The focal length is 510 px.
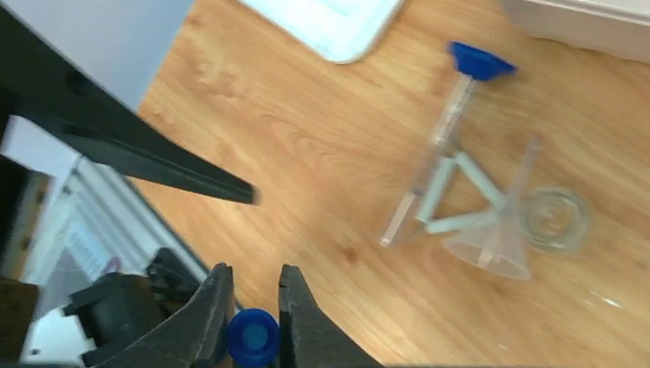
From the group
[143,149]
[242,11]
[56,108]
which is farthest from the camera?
[242,11]

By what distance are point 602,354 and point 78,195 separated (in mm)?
615

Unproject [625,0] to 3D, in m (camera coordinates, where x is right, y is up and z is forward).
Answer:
(0.136, 0.083, 0.247)

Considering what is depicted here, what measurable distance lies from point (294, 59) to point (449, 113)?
0.561 feet

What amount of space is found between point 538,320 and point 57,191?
61.5 centimetres

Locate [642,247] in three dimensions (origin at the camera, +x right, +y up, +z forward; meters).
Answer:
(0.210, -0.043, 0.353)

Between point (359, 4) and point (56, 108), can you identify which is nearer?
point (56, 108)

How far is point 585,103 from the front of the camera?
0.384 m

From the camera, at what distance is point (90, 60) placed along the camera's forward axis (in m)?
0.600

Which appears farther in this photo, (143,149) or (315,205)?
(315,205)

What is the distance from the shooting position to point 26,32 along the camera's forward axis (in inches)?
5.64

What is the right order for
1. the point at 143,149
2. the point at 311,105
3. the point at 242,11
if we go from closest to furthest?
1. the point at 143,149
2. the point at 311,105
3. the point at 242,11

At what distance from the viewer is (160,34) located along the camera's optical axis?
65.0cm

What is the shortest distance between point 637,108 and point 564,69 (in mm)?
56

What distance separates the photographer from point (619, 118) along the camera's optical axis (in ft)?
1.220

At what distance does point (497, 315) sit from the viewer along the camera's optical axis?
390mm

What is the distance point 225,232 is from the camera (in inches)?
20.83

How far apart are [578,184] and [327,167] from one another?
0.206 metres

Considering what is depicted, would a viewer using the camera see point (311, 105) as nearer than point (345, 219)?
No

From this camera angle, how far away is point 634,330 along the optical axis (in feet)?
1.143

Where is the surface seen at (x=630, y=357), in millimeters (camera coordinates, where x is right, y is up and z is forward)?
(201, -115, 347)

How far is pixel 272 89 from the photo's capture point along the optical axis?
525mm

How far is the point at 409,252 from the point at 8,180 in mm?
314
